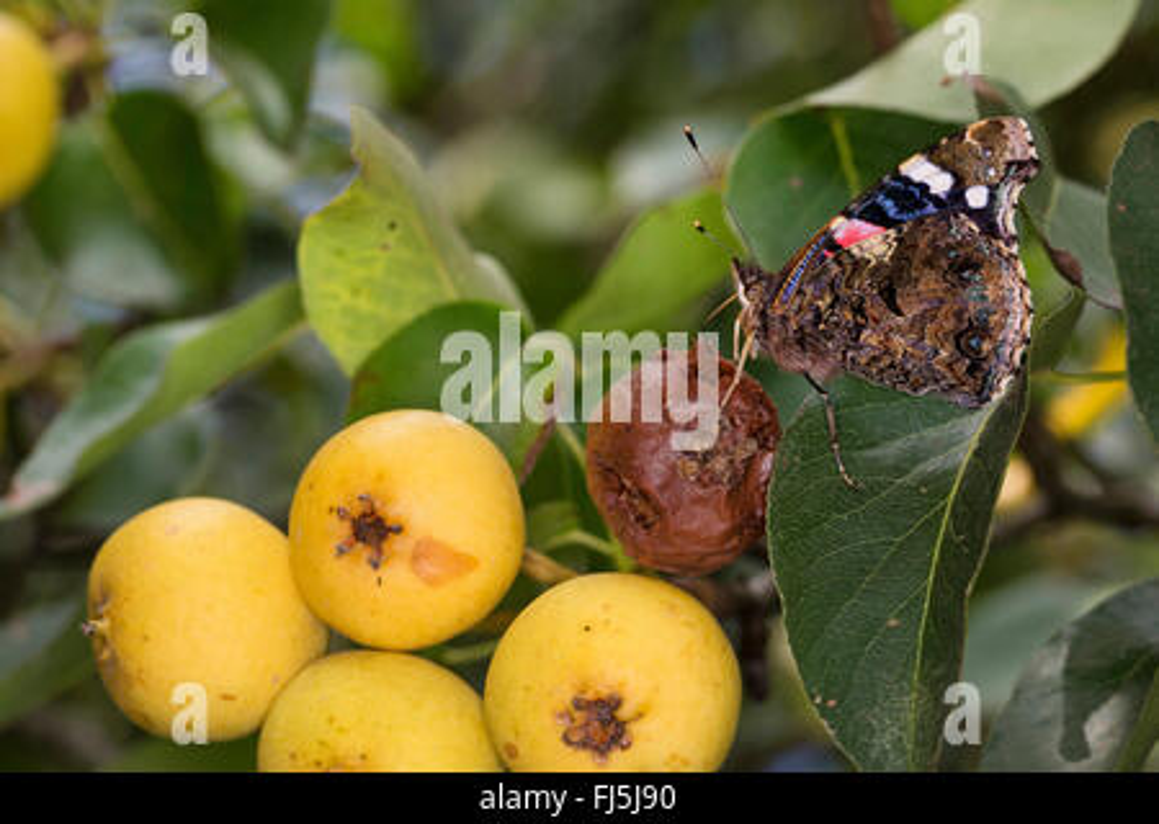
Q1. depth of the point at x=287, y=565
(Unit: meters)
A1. 0.226 m

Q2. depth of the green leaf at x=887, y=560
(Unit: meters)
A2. 0.225 m

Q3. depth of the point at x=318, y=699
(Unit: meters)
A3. 0.213 m

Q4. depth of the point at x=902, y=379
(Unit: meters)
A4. 0.234 m

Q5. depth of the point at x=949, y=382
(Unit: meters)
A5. 0.230 m

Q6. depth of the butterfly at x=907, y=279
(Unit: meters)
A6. 0.236 m

